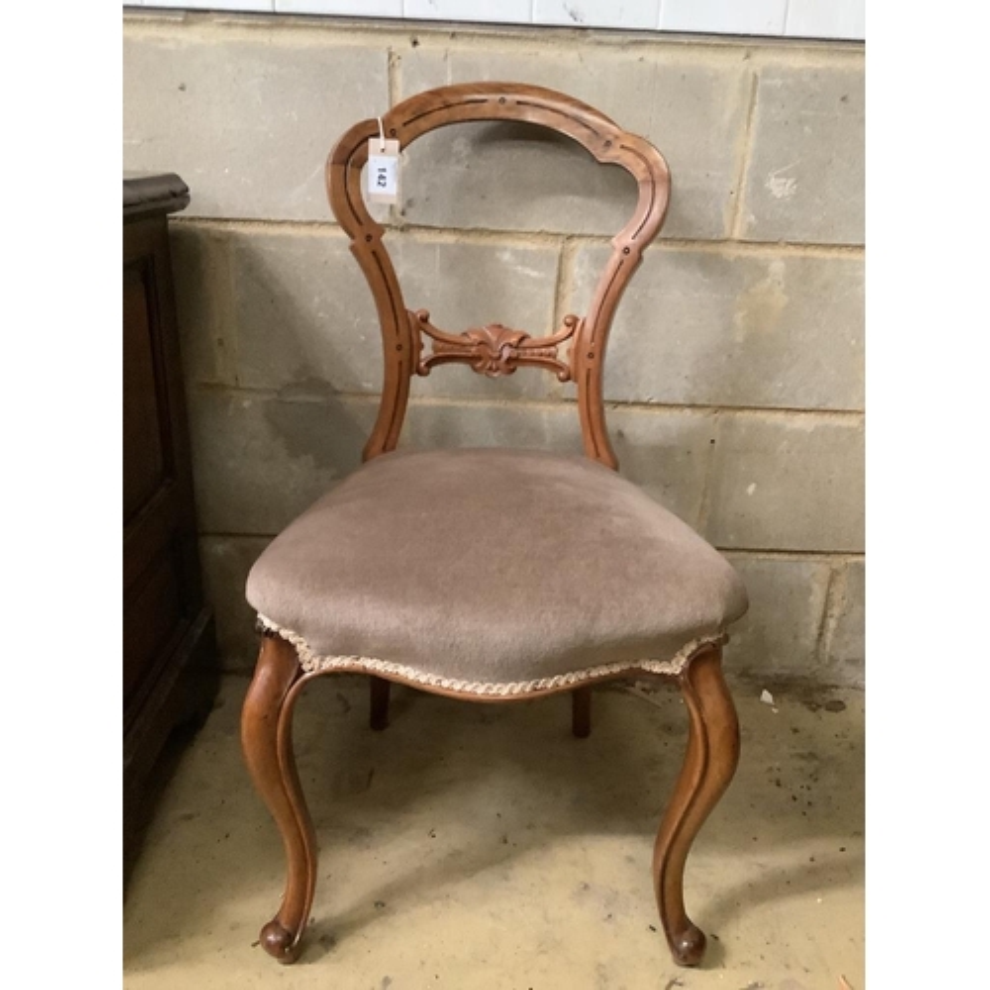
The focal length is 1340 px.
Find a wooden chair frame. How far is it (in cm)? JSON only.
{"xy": [385, 434], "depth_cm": 152.4}
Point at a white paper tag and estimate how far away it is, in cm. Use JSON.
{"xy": [383, 171], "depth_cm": 147.9}
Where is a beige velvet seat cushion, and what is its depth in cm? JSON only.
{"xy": [494, 569], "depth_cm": 122.3}
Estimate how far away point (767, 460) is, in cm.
172.5
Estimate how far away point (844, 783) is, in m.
1.666
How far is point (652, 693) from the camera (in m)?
1.834
